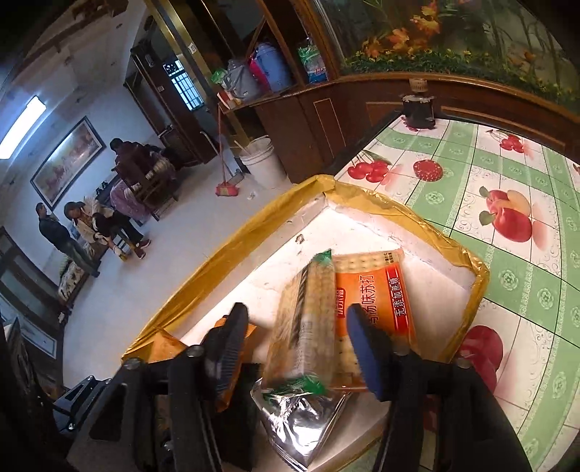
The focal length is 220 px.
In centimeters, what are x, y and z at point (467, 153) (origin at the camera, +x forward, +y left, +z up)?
(23.2, -25.1, 14.2)

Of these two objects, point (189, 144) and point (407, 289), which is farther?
point (189, 144)

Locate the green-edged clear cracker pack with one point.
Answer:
(308,320)

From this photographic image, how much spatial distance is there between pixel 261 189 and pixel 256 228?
1764 mm

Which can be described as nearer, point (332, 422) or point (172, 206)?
point (332, 422)

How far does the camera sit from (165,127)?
10.789 ft

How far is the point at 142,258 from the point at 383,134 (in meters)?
2.552

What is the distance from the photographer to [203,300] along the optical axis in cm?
20.0

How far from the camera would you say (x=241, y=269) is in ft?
0.699

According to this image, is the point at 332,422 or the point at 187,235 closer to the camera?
the point at 332,422

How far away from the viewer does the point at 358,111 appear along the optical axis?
1018mm

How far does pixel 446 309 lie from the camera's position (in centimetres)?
13.7

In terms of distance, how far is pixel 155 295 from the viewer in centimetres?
155.7

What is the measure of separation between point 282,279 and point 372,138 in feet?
0.906

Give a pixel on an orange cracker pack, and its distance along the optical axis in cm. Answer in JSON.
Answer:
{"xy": [377, 294], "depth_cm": 13.5}

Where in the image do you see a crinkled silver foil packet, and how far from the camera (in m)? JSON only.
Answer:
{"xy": [300, 421], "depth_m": 0.110}

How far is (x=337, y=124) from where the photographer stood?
114.7 cm

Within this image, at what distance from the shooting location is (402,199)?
22.7cm

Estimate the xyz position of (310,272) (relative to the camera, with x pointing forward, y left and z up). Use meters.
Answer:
(0.163, -0.010, -0.017)

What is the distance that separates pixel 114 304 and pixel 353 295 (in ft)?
8.721

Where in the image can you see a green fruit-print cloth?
(514, 290)
